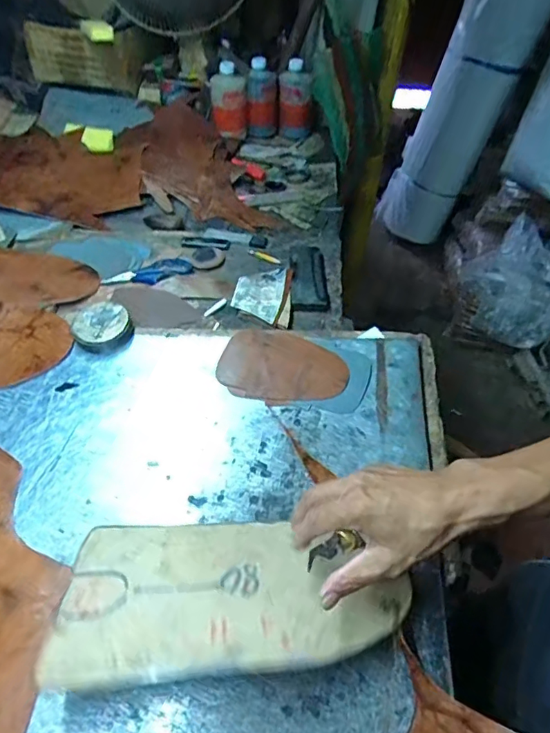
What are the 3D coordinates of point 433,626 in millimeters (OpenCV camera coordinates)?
(141, 231, 454)

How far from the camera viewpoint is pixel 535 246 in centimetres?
165.0

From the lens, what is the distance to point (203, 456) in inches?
22.78

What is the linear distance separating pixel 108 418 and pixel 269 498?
0.222m

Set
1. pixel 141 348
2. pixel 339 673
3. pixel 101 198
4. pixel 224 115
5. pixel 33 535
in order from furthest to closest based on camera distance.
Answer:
pixel 224 115
pixel 101 198
pixel 141 348
pixel 33 535
pixel 339 673

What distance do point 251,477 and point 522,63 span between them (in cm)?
195.5

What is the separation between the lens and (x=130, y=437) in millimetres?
598

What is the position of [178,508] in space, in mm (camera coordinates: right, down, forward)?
(-101, 149, 535)

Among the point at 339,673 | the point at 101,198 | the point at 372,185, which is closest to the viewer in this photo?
the point at 339,673

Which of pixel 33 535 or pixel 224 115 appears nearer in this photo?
pixel 33 535

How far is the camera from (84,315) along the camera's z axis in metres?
0.691

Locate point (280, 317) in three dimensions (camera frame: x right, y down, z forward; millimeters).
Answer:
(9, -72, 743)

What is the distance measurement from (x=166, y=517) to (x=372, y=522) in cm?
23.9

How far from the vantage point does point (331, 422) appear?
1.954 ft

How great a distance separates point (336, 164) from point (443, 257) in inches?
45.76

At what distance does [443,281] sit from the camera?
6.967 feet

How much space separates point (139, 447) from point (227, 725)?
289 millimetres

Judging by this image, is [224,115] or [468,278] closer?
[224,115]

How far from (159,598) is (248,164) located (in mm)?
864

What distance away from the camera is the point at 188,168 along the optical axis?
3.295ft

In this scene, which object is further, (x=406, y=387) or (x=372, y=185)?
(x=372, y=185)

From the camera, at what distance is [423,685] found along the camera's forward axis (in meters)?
0.420

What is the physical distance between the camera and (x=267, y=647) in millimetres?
398
